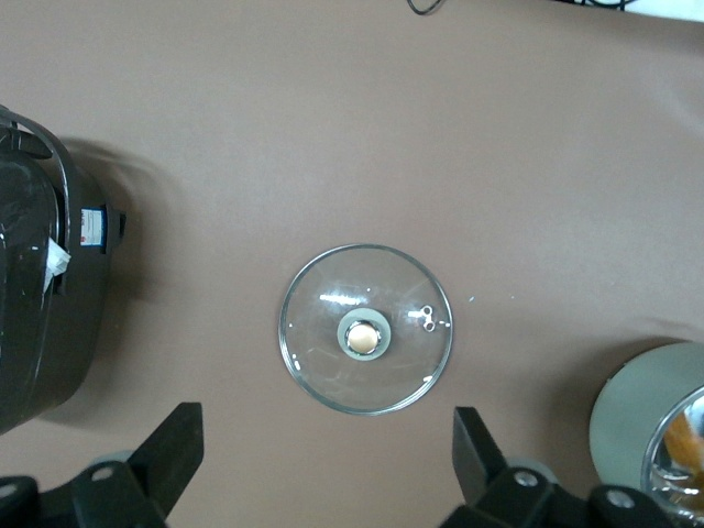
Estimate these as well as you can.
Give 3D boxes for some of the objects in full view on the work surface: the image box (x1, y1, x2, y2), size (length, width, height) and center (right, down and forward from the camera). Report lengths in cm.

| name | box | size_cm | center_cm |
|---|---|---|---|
| glass pot lid | [279, 244, 453, 415] | [23.4, 23.1, 6.5] | [1.4, 9.4, 56.5] |

